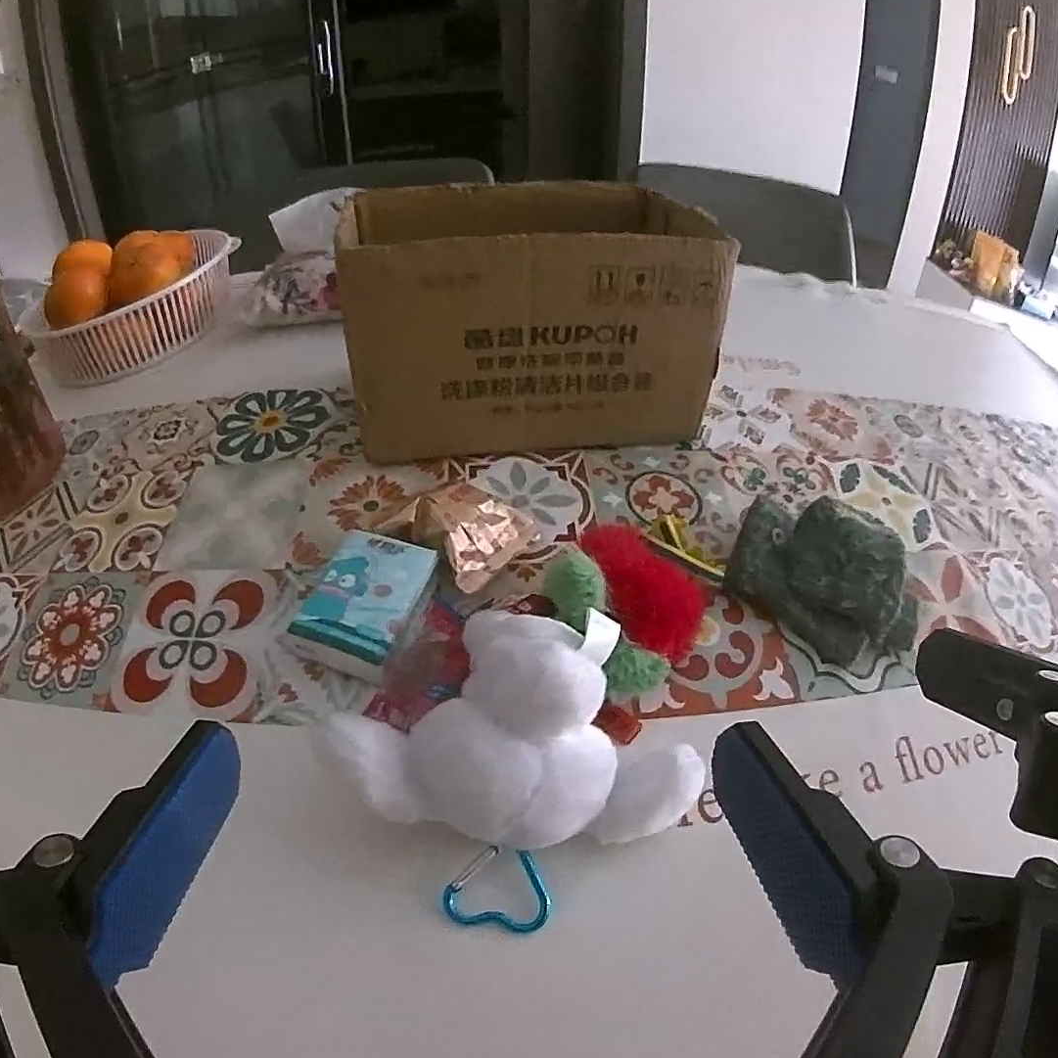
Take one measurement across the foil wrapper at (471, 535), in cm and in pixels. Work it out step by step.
Physical size ≈ 6.0 cm
Edges: (417, 496), (507, 562)
Apparent size = √((507 - 417)² + (562 - 496)²) = 112 px
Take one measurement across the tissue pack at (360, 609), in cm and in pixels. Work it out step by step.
Physical size ≈ 7.4 cm
Edges: (332, 667), (396, 539)
Apparent size = √((396 - 332)² + (667 - 539)²) = 143 px
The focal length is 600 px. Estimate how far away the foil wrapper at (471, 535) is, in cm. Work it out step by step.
Depth = focal length · physical size / apparent size = 600 · 6.0 / 112 = 32.1 cm
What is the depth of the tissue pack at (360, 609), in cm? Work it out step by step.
Depth = focal length · physical size / apparent size = 600 · 7.4 / 143 = 31.0 cm
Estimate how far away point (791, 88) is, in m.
1.008
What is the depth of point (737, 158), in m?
1.183
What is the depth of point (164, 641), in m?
0.309
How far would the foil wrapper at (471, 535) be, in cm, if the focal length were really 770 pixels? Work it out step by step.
Depth = focal length · physical size / apparent size = 770 · 6.0 / 112 = 41.2 cm
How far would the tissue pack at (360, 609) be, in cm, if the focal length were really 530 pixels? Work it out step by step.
Depth = focal length · physical size / apparent size = 530 · 7.4 / 143 = 27.4 cm
